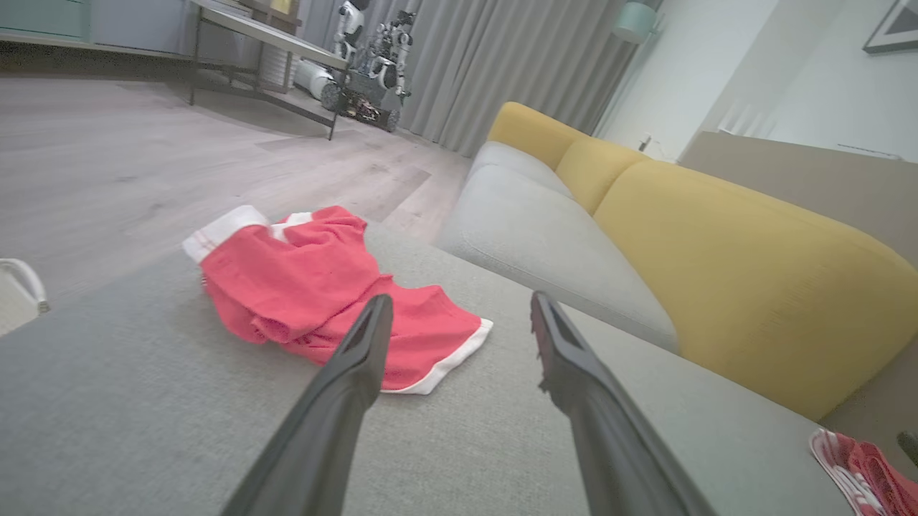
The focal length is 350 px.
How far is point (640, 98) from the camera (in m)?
2.629
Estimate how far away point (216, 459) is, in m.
0.191
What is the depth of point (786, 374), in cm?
67.0
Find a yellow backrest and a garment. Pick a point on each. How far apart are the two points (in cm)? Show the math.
Yellow backrest: pixel (732, 265), depth ≈ 76.3 cm
Garment: pixel (315, 301), depth ≈ 25.7 cm
Gap across the image ≈ 71.4 cm
Depth gap = 76.3 - 25.7 = 50.6 cm
Straight-line distance = √(gap across the image² + depth gap²) = √(71.4² + 50.6²) = 87.5 cm
